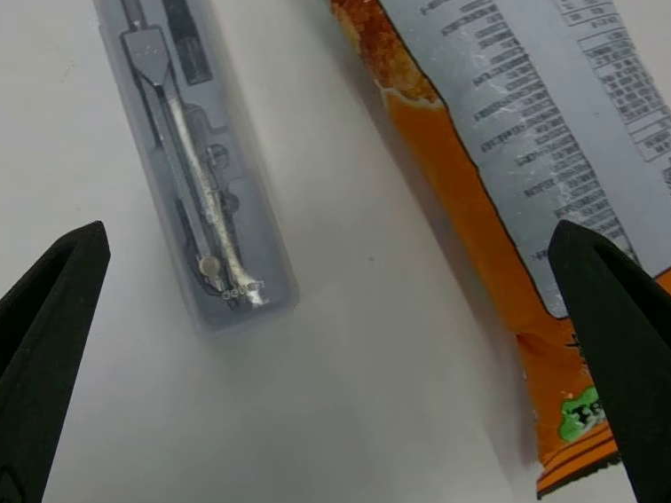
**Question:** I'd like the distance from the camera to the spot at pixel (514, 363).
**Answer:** 21.4 cm

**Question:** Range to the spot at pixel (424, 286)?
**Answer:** 21.2 cm

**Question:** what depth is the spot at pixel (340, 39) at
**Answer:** 22.1 cm

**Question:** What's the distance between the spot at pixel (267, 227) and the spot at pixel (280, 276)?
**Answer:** 1.7 cm

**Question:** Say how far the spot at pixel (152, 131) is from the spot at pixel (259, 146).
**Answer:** 3.9 cm

